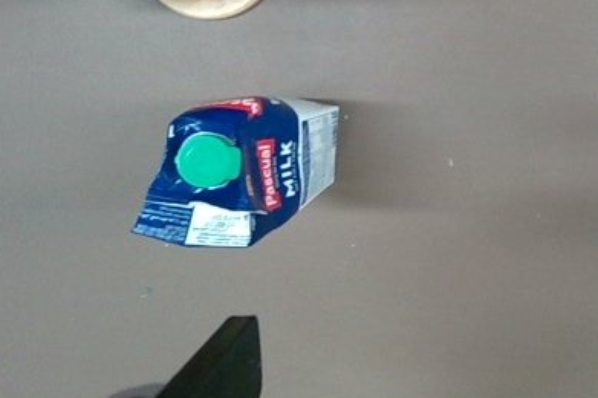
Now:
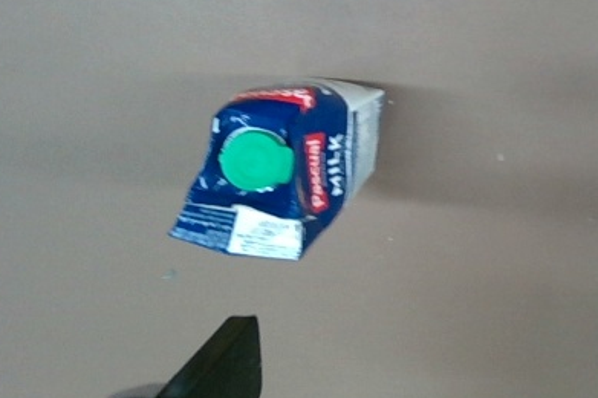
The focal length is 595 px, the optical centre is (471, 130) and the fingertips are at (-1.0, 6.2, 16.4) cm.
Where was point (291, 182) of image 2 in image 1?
[240, 178]
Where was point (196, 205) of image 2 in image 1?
[156, 203]
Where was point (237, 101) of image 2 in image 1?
[191, 111]
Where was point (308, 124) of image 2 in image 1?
[257, 130]
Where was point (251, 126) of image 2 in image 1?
[203, 131]
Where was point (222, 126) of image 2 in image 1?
[177, 131]
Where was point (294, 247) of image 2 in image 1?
[244, 235]
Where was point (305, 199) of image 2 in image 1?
[255, 196]
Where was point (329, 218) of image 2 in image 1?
[284, 217]
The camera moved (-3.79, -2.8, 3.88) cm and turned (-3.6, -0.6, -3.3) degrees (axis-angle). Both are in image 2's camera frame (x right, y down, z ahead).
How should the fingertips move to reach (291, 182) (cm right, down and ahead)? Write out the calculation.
Match in image 1: (240, 178)
Lens distortion: small
Without the rotation = (240, 178) rotated by (3.6, 0.6, 3.3) degrees = (246, 127)
Parallax in y = 127 − 182 = -55 px
Pixels from centre = 127 − 130 = -3 px
Depth = (focal length × move down − pixels from centre × move ahead) / parallax = (595 × (-2.8) − (-3) × 3.88) / (-55) = (-1666 − (-11.64)) / (-55) = -1654.36 / (-55) = 30.1 cm
Right of the camera = (x − centre x) × depth / focal length = (291 − 471) × 30.1 / 595 = -9.1 cm
Down from the camera = (y − centre y) × depth / focal length = (182 − 130) × 30.1 / 595 = 2.6 cm
From the fingertips = (right, down, depth) − fingertips = (-9.1, 2.6, 30.1) − (-1.0, 6.2, 16.4) = (-8.1, -3.6, 13.7) cm
Would the fingertips close on that exact spot? no
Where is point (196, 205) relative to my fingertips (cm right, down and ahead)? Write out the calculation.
Match in image 1: (156, 203)
Lens distortion: small
Without the rotation = (156, 203) rotated by (3.6, 0.6, 3.3) degrees = (163, 147)
Parallax in y = 147 − 205 = -58 px
Pixels from centre = 147 − 130 = 17 px
Depth = (focal length × move down − pixels from centre × move ahead) / parallax = (595 × (-2.8) − 17 × 3.88) / (-58) = (-1666 − 65.96) / (-58) = -1731.96 / (-58) = 29.9 cm
Right of the camera = (x − centre x) × depth / focal length = (196 − 471) × 29.9 / 595 = -13.8 cm
Down from the camera = (y − centre y) × depth / focal length = (205 − 130) × 29.9 / 595 = 3.8 cm
From the fingertips = (right, down, depth) − fingertips = (-13.8, 3.8, 29.9) − (-1.0, 6.2, 16.4) = (-12.8, -2.4, 13.5) cm
Would the fingertips close on that exact spot? no
